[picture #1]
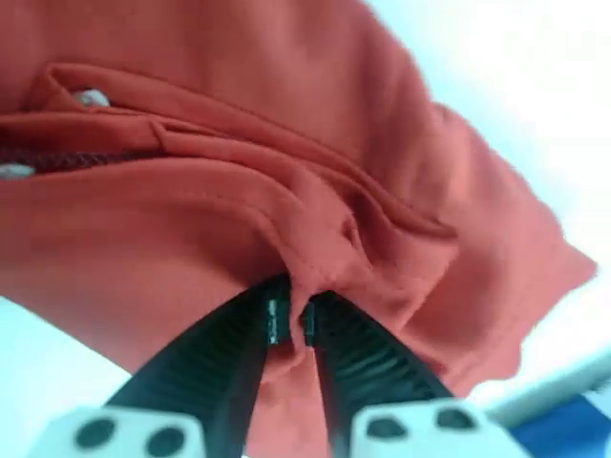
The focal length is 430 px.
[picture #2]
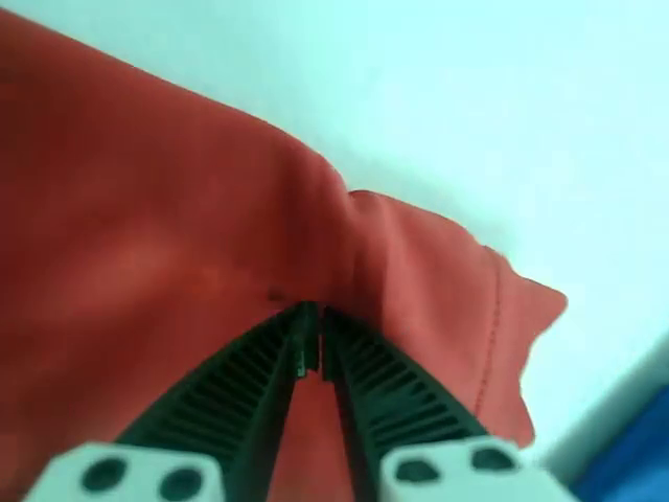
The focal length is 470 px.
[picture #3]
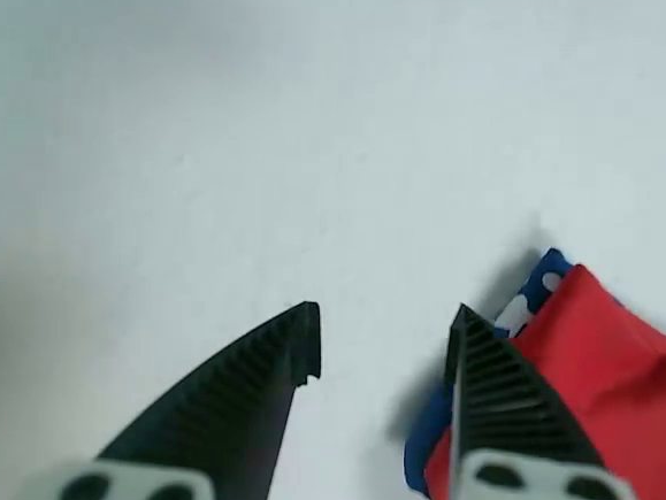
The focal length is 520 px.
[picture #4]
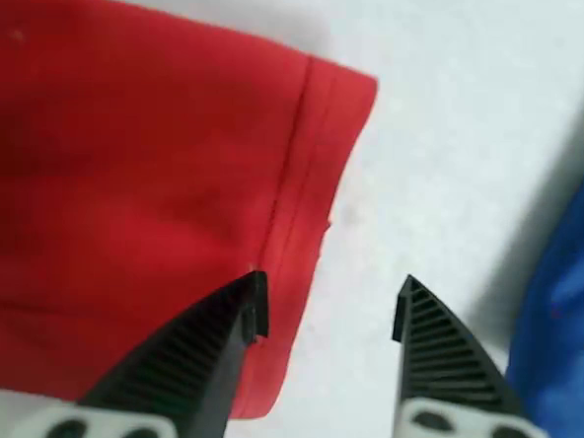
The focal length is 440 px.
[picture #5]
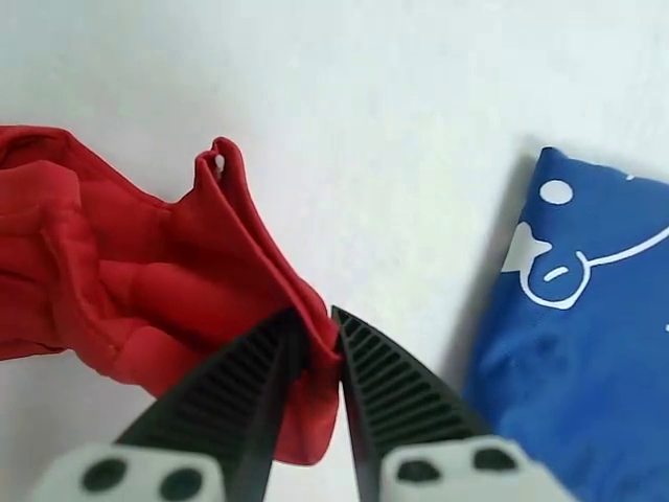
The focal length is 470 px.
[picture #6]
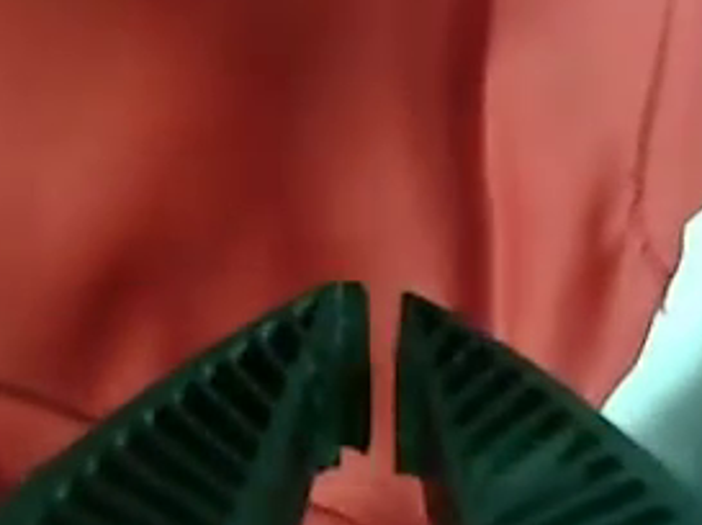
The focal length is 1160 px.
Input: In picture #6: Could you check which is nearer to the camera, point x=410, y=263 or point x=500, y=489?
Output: point x=500, y=489
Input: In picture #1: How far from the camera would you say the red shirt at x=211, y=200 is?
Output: approx. 11.4 cm
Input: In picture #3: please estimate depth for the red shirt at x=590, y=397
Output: approx. 26.6 cm
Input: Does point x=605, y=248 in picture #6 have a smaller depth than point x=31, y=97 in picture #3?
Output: yep
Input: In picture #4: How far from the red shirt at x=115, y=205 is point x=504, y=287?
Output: approx. 14.1 cm
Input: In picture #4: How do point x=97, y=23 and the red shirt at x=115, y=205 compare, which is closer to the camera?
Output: point x=97, y=23
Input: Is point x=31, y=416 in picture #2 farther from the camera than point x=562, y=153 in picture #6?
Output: nope
